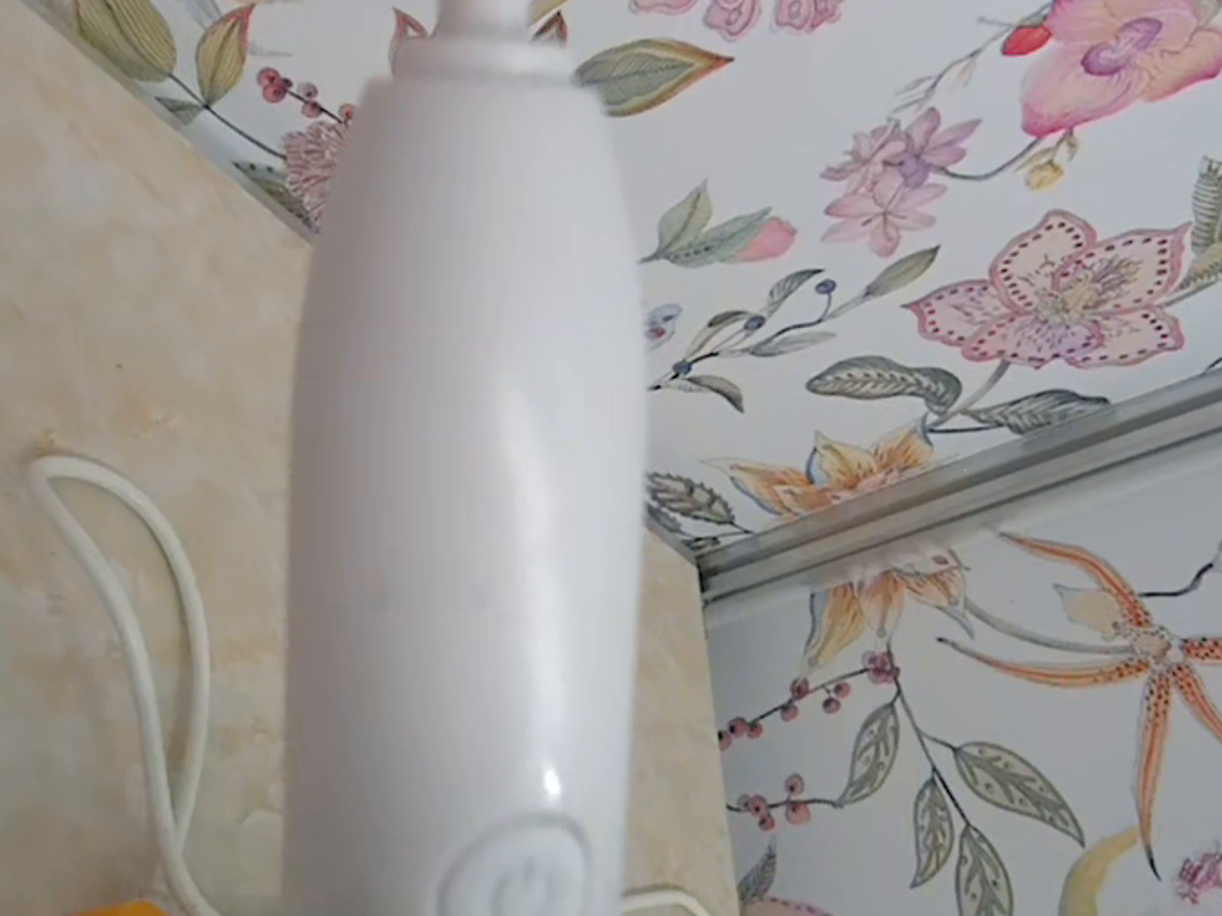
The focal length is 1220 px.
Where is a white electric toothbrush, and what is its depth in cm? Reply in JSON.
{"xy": [473, 428], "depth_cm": 6.6}
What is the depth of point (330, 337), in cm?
7.0
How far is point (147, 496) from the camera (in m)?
0.48
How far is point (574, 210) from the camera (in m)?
0.07
